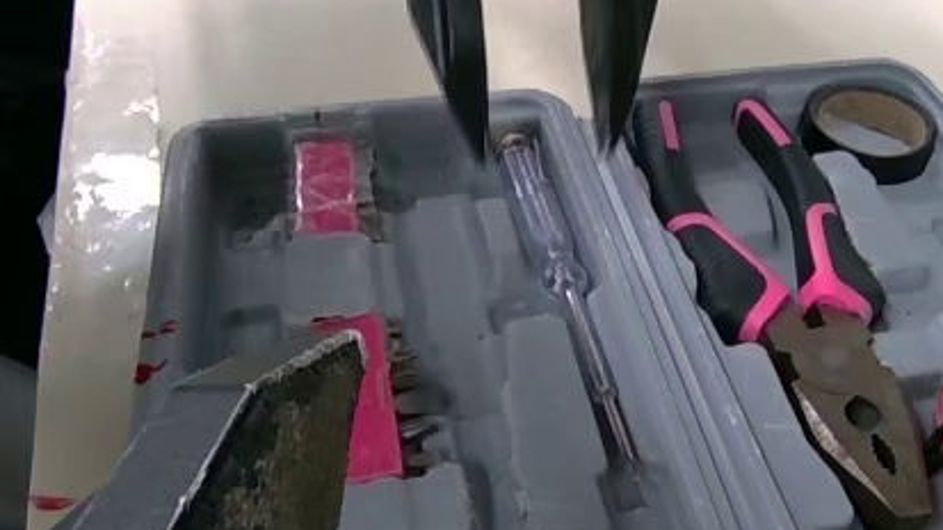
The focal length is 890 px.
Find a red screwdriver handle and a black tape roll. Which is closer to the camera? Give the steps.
Red screwdriver handle: at (836, 279), depth ≈ 23.9 cm
Black tape roll: at (866, 108), depth ≈ 30.4 cm
Compare the depths: 23.9 < 30.4
Closer to the camera: red screwdriver handle
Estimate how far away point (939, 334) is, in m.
0.237
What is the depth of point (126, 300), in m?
0.245
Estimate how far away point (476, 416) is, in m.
0.214
